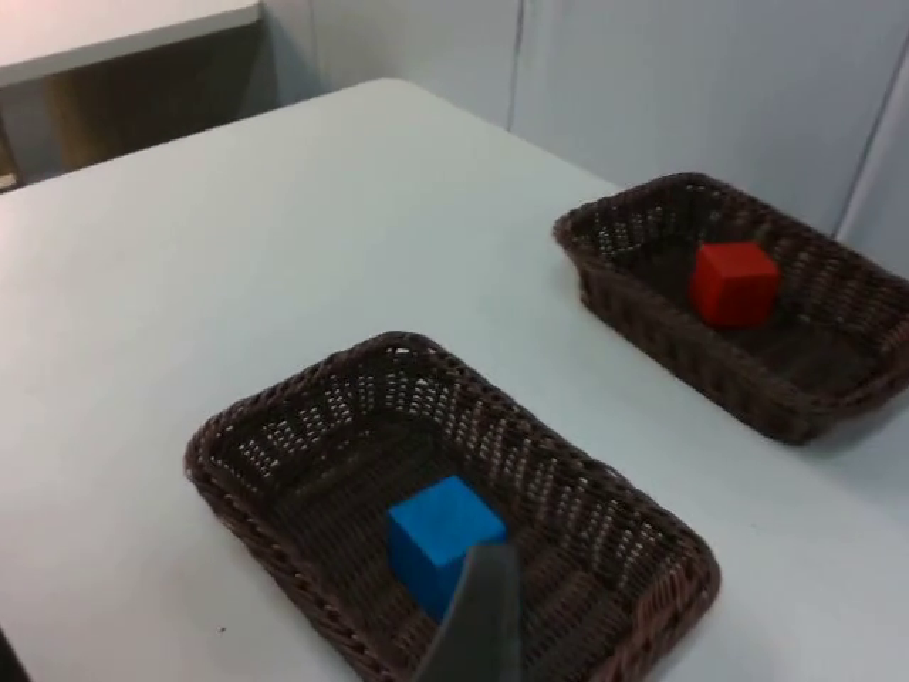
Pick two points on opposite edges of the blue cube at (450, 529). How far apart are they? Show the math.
True span ~ 7.0 cm
Edge pixels: (399, 580), (481, 499)
Span in pixels = sqrt((481 - 399)**2 + (580 - 499)**2) = 115 px
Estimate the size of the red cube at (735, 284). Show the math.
True span ~ 6.7 cm
Edge pixels: (692, 284), (779, 284)
Span in pixels = 779 - 692 = 87 px
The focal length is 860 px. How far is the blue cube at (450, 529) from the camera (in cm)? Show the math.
Depth = focal length * true span / span in pixels = 860 * 7.0 / 115 = 52.3 cm
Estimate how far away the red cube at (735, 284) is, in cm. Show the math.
Depth = focal length * true span / span in pixels = 860 * 6.7 / 87 = 66.2 cm
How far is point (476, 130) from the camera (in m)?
1.02
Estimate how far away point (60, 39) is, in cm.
118.8
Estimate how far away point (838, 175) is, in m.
0.74
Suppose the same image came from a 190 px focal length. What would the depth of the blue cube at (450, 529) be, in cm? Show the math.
Depth = focal length * true span / span in pixels = 190 * 7.0 / 115 = 11.6 cm
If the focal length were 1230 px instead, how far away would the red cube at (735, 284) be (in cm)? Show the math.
Depth = focal length * true span / span in pixels = 1230 * 6.7 / 87 = 94.7 cm
